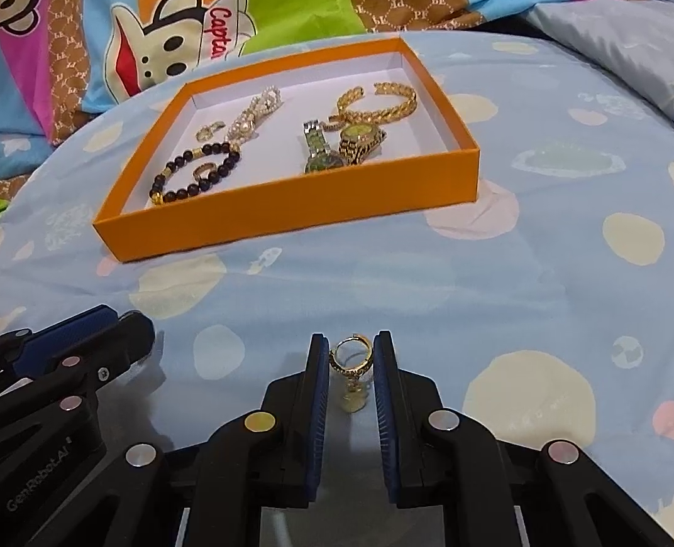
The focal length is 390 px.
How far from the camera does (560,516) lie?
0.166 ft

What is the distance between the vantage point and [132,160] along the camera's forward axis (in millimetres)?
231

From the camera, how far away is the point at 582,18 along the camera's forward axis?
0.942 ft

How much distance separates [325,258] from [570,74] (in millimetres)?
290

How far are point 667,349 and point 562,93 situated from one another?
0.749 feet

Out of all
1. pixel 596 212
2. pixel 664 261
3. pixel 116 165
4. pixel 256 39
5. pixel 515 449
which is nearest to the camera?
pixel 515 449

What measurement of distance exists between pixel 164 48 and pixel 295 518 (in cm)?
50.6

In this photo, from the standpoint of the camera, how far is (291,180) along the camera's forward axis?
172 millimetres

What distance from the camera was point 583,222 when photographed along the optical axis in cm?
16.1

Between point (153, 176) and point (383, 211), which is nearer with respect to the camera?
point (383, 211)

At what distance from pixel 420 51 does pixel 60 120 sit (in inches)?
20.05

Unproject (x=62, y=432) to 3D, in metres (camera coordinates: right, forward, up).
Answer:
(-0.065, 0.069, -0.038)

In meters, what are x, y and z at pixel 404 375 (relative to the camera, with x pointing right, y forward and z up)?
(0.017, 0.096, -0.026)

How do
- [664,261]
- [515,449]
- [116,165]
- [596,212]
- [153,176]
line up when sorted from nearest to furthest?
1. [515,449]
2. [664,261]
3. [596,212]
4. [153,176]
5. [116,165]

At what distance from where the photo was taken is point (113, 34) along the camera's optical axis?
0.39 m

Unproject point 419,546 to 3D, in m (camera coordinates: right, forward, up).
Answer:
(0.024, 0.095, -0.083)

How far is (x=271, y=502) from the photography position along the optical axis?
0.220ft

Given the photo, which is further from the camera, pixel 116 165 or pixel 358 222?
pixel 116 165

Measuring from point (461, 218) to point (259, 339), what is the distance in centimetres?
10.8

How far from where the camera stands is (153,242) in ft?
0.64

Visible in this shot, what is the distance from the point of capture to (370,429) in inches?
4.89

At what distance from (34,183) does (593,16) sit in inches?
25.49

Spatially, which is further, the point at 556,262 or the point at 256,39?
the point at 256,39
